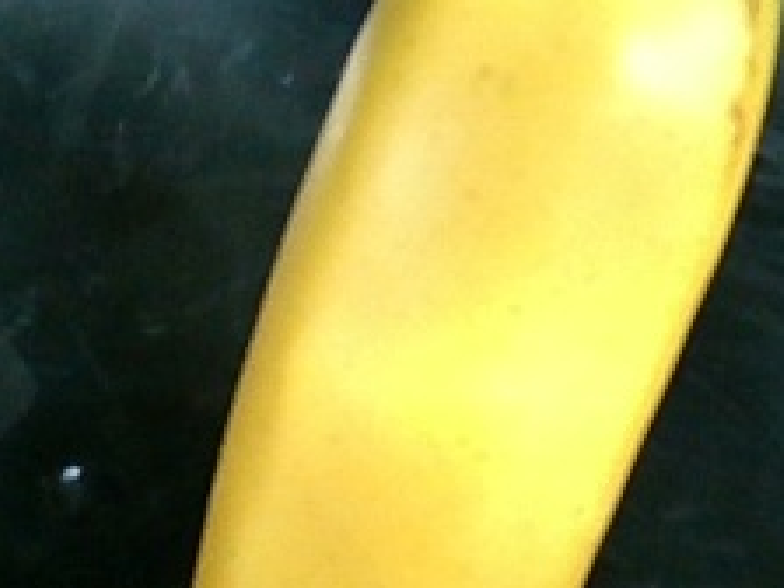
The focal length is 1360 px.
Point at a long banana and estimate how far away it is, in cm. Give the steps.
Position in the image: (463, 439)
Edge pixels: (236, 388), (619, 498)
Apparent size = √((619 − 236)² + (498 − 388)²) = 398 px
Physical size ≈ 3.5 cm
Distance = focal length × physical size ÷ apparent size = 1360 × 3.5 ÷ 398 = 12.0 cm
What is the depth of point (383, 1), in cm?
11.2
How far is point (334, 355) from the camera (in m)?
0.110
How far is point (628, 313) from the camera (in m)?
0.109
